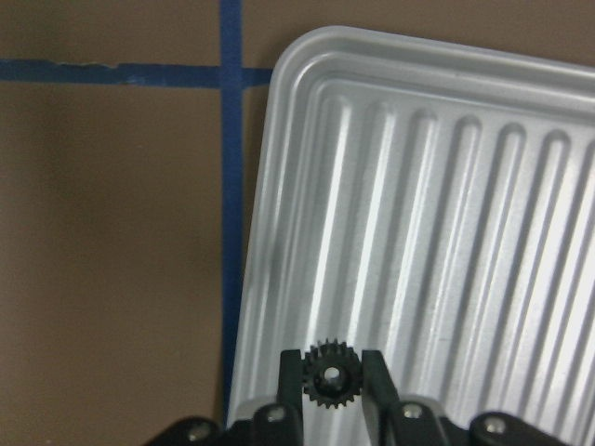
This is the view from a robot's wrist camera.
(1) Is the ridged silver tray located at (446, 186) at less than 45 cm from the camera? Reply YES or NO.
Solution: YES
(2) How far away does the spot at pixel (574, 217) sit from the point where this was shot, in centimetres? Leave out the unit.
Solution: 19.7
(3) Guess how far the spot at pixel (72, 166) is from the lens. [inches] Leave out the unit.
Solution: 8.0
